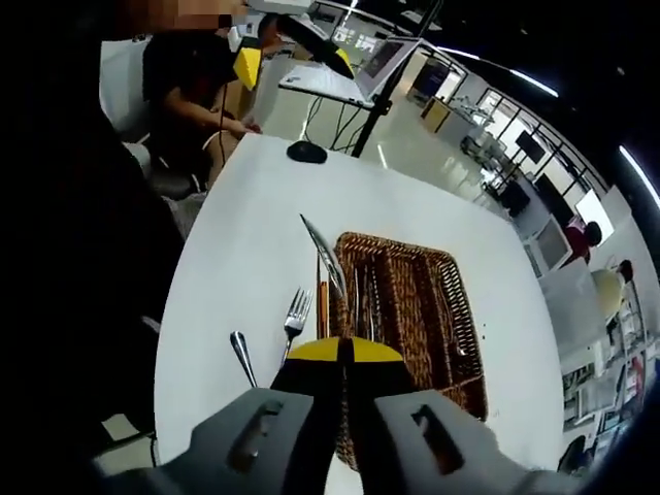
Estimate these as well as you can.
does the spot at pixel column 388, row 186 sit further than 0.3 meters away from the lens Yes.
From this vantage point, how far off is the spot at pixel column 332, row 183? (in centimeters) Around 49.2 centimeters.
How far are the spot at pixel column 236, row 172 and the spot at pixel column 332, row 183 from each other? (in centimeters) About 21.9 centimeters.
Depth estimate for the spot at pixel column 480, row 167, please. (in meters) Estimated at 4.508 meters.
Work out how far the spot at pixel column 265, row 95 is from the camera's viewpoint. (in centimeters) It's about 175.4 centimeters away.
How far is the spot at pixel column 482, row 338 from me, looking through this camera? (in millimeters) Approximately 384 millimeters.
